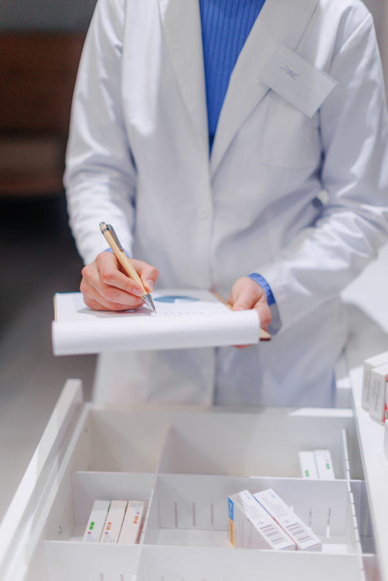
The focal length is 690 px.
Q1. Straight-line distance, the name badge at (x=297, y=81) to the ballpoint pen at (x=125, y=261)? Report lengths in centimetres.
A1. 38.2

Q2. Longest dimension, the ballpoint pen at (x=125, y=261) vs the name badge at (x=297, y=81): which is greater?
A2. ballpoint pen

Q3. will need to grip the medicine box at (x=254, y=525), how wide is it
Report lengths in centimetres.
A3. 6.3

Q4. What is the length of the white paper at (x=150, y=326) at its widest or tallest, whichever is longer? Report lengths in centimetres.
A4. 24.6

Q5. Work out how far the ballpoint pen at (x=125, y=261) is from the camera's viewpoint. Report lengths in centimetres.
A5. 91.5

